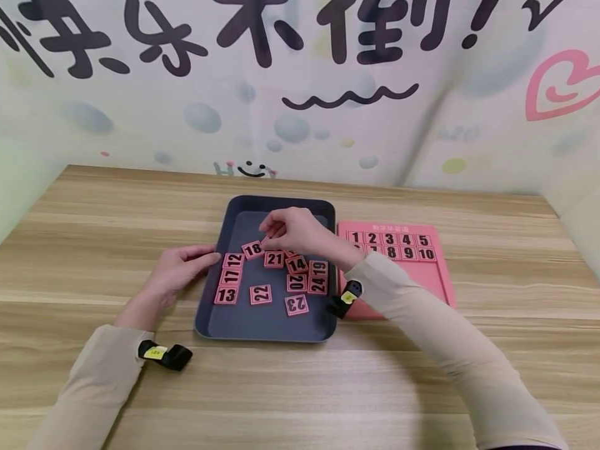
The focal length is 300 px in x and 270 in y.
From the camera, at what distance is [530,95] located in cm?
44.7

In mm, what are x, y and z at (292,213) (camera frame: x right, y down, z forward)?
(-9, -17, 395)

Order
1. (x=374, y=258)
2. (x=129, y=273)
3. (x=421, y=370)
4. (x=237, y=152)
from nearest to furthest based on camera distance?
(x=374, y=258) → (x=421, y=370) → (x=129, y=273) → (x=237, y=152)

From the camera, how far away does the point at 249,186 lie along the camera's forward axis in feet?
2.02

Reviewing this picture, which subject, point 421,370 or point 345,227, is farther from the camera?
point 345,227

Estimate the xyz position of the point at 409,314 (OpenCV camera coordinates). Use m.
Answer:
(0.124, 0.112, 0.330)

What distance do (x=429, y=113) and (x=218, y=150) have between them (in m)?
0.38

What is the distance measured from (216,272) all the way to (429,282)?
340mm

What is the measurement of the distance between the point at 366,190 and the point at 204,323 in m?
0.41

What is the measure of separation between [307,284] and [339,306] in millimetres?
99

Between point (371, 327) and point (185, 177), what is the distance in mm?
480

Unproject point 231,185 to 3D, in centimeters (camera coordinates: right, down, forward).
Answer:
(-13.7, -8.9, 61.7)

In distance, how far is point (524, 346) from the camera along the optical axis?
16.44 inches

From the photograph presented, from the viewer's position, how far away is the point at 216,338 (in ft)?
1.37

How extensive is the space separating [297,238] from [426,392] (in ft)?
0.93

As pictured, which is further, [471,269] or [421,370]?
[471,269]

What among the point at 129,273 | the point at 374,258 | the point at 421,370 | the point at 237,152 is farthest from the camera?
the point at 237,152

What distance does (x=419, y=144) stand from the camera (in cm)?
53.5

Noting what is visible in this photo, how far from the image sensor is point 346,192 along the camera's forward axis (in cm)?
60.9

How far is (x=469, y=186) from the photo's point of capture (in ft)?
2.03

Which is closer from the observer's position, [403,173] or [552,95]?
[552,95]

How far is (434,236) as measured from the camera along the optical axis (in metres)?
0.53

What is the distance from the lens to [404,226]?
1.793ft
